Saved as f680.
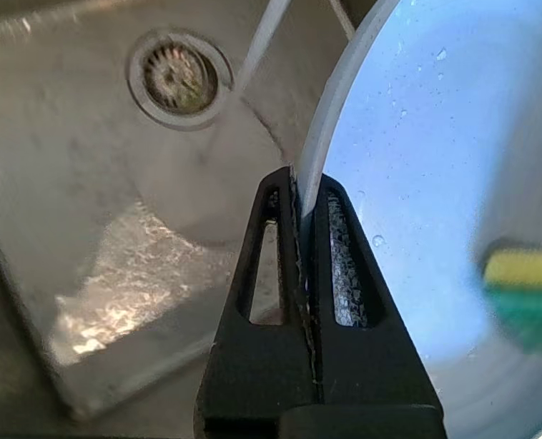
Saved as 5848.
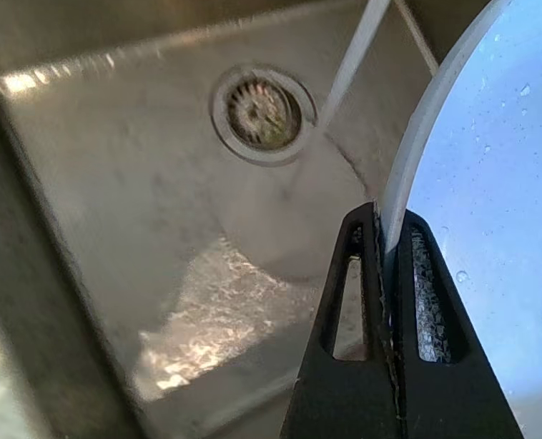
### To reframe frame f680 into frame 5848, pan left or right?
left

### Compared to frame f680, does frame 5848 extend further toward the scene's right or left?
left

